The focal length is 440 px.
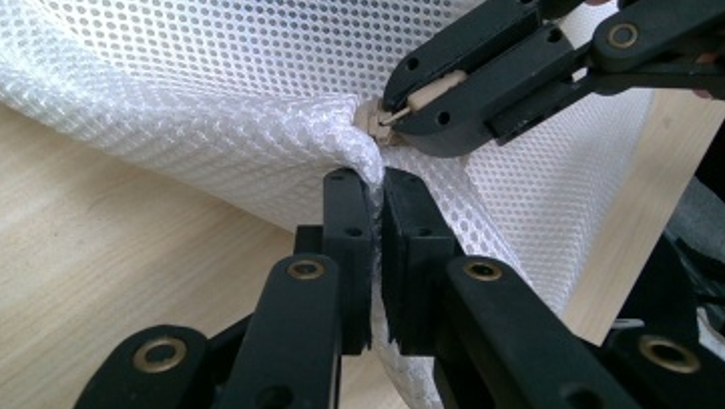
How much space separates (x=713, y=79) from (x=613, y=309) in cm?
16.3

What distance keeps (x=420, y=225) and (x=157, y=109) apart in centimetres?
6.5

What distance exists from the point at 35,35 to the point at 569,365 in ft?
0.507

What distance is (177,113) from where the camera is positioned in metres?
0.094

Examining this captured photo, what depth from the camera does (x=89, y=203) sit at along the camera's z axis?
0.476 feet

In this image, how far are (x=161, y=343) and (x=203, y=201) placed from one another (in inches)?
4.27

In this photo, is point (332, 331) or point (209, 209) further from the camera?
point (209, 209)

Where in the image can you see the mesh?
(217, 63)

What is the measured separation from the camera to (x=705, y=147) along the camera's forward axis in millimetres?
311

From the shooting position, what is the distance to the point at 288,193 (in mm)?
106

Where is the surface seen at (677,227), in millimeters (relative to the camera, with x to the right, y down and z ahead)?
(962, 71, 1372)

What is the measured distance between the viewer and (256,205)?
4.60 inches

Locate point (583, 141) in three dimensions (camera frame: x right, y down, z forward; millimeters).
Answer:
(117, -34, 236)

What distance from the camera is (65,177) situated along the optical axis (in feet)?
0.476

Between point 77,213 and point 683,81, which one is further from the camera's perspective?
point 77,213

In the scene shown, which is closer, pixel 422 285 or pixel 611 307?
pixel 422 285

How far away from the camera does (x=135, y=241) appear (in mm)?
146

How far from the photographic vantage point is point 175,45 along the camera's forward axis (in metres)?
0.147
